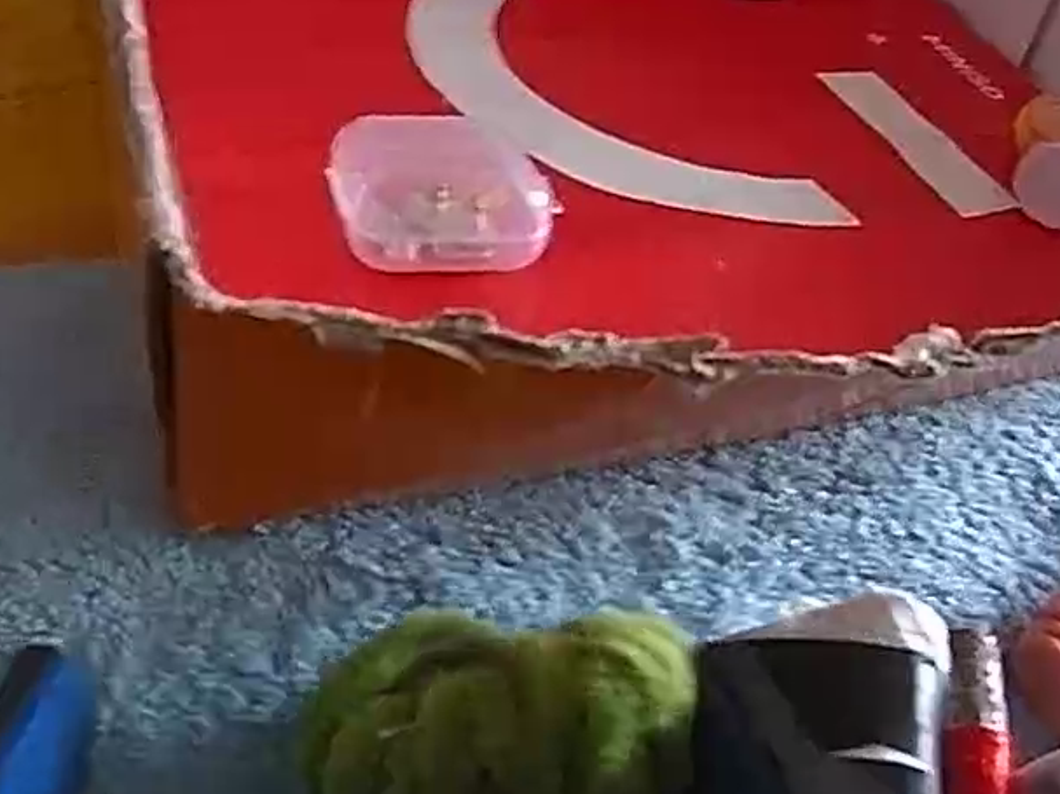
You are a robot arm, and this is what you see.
The depth of the yarn ball at (498,756) is 11 cm.
The breadth of the small plastic case at (440,219) is about 4 cm.
